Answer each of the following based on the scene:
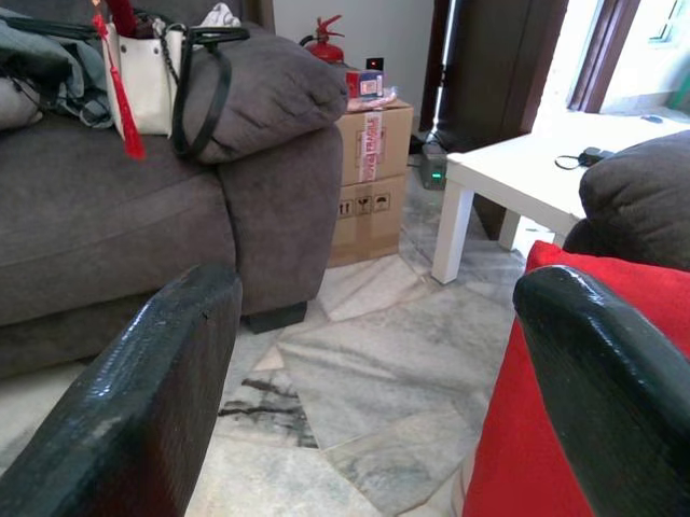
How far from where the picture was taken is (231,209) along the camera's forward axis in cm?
72.0

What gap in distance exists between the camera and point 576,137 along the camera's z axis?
1.029 metres

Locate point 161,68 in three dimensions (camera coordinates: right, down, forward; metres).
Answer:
(-0.296, -0.296, 0.690)

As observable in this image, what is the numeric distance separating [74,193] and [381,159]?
2.011 feet

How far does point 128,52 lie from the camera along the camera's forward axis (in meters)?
0.669

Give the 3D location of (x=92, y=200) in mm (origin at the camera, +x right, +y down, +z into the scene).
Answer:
(-364, -78, 621)

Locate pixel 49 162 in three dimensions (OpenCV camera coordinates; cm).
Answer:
(-43.6, -13.6, 63.6)

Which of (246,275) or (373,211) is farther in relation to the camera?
(373,211)

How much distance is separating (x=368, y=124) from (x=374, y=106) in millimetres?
42

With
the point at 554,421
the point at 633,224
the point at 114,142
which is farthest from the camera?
the point at 114,142

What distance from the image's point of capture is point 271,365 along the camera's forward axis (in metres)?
0.854

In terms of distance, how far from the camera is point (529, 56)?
101.3 centimetres

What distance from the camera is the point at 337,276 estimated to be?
3.515ft

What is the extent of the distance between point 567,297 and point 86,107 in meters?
0.852

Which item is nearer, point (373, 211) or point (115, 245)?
point (115, 245)

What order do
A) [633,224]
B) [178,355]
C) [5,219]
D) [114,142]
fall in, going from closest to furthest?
[178,355] < [633,224] < [5,219] < [114,142]

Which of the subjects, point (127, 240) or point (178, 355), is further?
point (127, 240)

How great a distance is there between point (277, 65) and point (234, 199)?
0.218 metres

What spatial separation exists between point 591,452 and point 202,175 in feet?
2.224

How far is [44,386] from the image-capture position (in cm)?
80.4

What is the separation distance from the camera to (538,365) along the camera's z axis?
9.1 cm

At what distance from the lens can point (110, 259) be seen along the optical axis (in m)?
0.646

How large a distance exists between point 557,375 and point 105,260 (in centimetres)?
68.9
